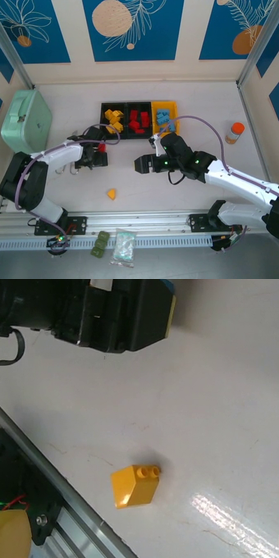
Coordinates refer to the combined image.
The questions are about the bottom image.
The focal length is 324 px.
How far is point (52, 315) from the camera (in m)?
0.23
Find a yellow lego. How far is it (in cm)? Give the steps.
Pixel: (135, 484)
Opposite edges: (113, 489), (158, 482)
Apparent size = √((158 - 113)² + (489 - 482)²) = 46 px
True size ≈ 4.0 cm
Distance = focal length · true size / apparent size = 324 · 4.0 / 46 = 28.2 cm
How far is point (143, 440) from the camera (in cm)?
31.1
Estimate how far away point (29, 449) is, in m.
0.44
